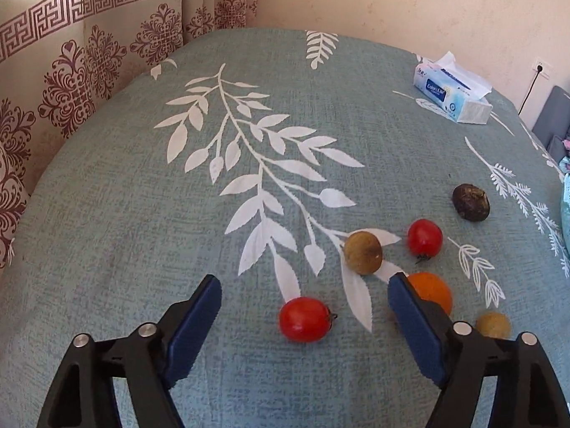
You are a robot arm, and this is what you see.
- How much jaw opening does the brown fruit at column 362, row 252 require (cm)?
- 2.4 cm
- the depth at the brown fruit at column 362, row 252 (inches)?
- 6.0 in
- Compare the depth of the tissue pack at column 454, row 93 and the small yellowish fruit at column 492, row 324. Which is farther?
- The tissue pack
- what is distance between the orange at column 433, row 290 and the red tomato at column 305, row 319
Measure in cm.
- 7.3 cm
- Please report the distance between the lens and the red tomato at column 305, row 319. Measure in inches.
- 4.7 in
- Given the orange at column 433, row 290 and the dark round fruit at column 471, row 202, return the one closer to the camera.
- The orange
